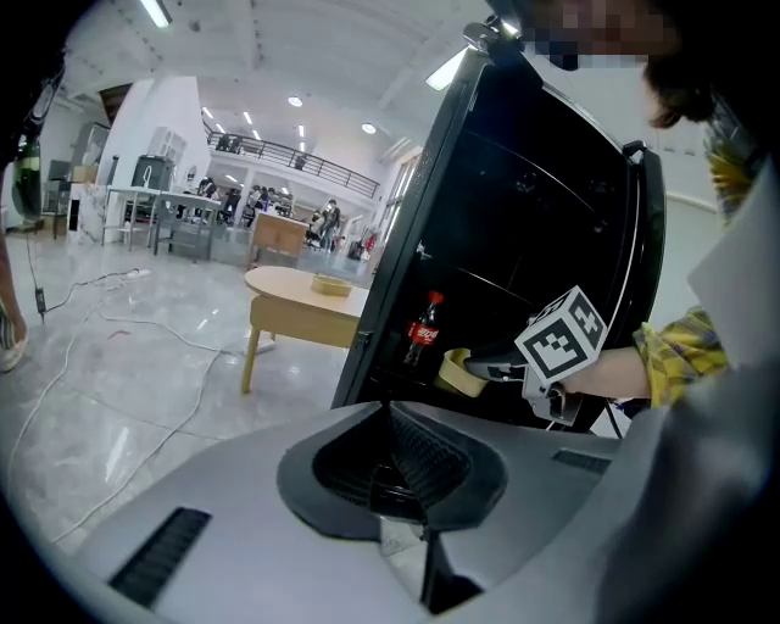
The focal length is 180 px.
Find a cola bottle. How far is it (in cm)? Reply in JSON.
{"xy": [421, 332], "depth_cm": 31.8}
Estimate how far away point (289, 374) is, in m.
0.793
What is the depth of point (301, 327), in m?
0.542
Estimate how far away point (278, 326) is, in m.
0.524
